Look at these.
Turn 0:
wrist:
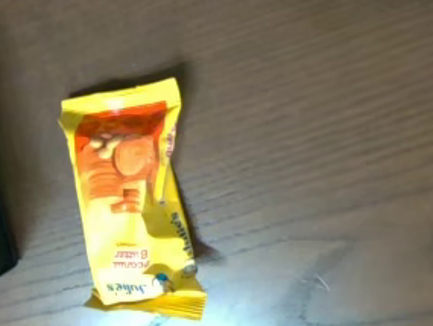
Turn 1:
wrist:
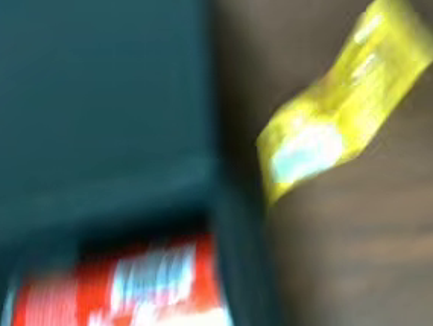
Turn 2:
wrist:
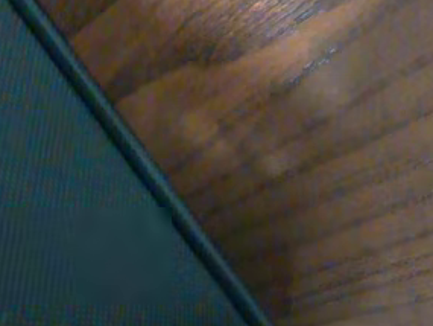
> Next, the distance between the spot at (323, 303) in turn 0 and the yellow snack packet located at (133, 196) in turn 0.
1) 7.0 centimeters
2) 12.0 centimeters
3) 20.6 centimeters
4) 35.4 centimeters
2
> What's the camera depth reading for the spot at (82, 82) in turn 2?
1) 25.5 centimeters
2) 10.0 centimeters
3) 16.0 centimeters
2
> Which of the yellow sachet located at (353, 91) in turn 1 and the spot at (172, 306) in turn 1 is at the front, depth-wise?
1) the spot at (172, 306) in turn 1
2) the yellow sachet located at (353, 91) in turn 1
1
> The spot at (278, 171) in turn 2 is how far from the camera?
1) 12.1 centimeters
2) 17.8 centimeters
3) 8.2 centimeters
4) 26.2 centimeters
3
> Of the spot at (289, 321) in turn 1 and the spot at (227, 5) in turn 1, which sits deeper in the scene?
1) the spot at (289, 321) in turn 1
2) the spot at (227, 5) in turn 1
2
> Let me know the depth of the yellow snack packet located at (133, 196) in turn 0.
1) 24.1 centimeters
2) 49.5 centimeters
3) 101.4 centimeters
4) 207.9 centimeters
1
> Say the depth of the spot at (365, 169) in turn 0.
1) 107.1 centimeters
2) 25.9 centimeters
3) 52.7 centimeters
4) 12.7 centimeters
2
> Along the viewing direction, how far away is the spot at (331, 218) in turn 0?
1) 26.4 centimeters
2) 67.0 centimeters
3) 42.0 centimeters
1
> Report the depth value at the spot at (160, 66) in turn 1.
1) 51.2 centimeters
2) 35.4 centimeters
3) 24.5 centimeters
3
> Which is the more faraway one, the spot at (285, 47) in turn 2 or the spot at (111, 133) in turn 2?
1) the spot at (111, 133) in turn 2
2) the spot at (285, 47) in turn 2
1
